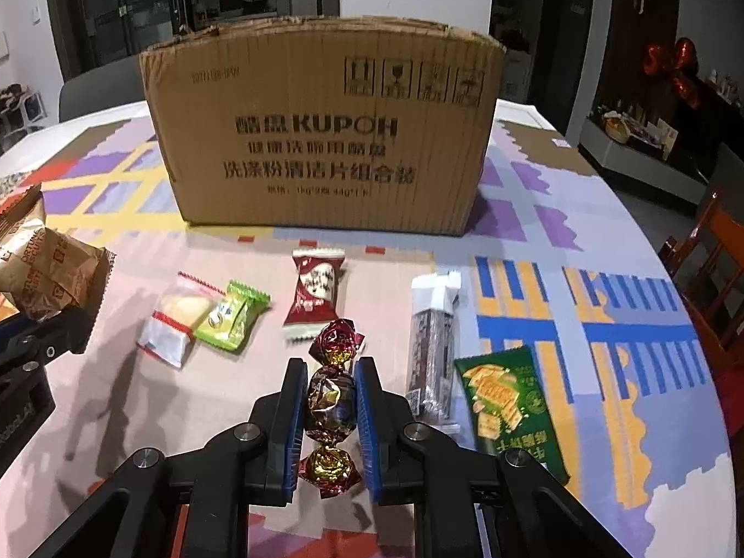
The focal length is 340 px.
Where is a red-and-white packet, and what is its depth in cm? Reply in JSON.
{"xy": [311, 311], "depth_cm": 19.3}
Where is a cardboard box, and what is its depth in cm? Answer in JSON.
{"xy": [344, 123], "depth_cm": 19.3}
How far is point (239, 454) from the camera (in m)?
0.07
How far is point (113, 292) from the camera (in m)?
0.23
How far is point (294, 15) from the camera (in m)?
1.20
